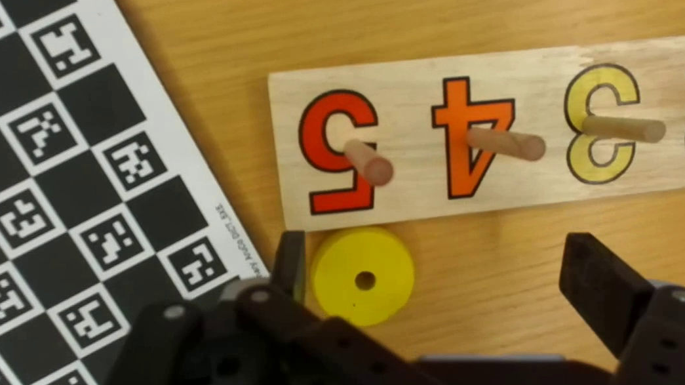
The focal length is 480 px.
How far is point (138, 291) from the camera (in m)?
0.163
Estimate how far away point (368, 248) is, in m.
0.168
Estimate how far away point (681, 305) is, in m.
0.111
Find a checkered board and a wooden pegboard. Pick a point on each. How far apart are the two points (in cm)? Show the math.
Checkered board: at (172, 206), depth ≈ 16.0 cm
Wooden pegboard: at (408, 193), depth ≈ 16.3 cm
Offset in the image plane ≈ 7.9 cm
Depth offset = 16.3 − 16.0 = 0.3 cm
Distance = √(offset in the image plane² + depth offset²) = √(7.9² + 0.3²) = 7.9 cm
